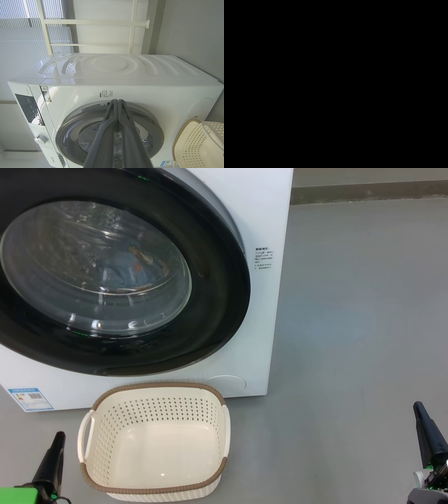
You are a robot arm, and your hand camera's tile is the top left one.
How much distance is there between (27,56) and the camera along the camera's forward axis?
1122 mm

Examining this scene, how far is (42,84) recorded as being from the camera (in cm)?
37.6

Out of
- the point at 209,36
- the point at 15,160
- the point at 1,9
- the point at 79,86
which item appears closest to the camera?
the point at 79,86

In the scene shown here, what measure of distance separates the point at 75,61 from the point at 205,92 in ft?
1.83

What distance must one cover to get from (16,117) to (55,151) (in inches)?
53.24

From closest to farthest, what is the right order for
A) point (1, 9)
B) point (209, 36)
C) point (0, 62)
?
1. point (209, 36)
2. point (1, 9)
3. point (0, 62)

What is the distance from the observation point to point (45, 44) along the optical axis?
1074mm

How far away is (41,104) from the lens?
410 mm

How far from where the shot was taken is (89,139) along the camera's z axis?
0.50 meters

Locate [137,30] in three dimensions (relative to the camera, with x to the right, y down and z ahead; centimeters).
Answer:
(23.4, -49.8, 104.2)

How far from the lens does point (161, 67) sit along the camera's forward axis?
0.52 metres

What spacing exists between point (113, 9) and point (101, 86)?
867 millimetres

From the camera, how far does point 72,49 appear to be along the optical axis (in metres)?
1.09

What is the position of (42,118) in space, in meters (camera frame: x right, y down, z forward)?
(-0.274, 0.137, 0.446)

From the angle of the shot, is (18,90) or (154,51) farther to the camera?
(154,51)

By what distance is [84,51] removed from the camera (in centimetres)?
110.9

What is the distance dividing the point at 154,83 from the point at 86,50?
2.868 feet

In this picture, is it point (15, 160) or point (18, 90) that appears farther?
point (15, 160)

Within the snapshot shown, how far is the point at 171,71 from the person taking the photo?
0.48 m

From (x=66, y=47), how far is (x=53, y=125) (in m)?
0.84

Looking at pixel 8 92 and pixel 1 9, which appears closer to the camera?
pixel 1 9

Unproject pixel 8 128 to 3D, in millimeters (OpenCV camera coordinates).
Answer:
(-1459, 622, 1567)

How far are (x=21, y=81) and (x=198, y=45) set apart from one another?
2.520 ft
